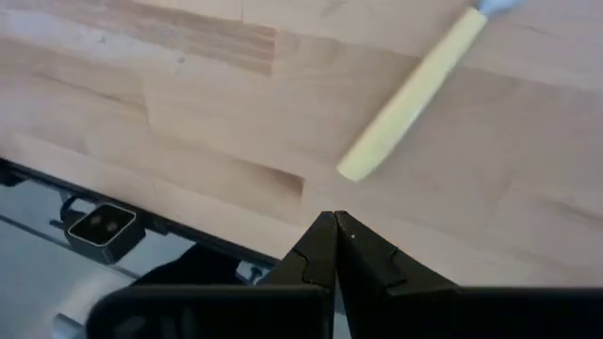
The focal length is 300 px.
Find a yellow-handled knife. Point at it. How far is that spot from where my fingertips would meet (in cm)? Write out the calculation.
Where the fingertips would meet: pixel (332, 222), depth: about 10.9 cm
Yellow-handled knife: pixel (415, 89), depth: about 15.4 cm
Forward = object depth - fingertip depth = 15.4 - 10.9 = 4.5 cm
Right of the fingertips: about 4.7 cm
Down from the fingertips: about -6.0 cm
Total distance = sqrt(forward^2 + right^2 + down^2) = sqrt(4.5^2 + 4.7^2 + (-6.0)^2) = 8.9 cm
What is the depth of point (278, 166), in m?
0.221
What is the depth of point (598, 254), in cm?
17.4
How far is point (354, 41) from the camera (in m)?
0.162
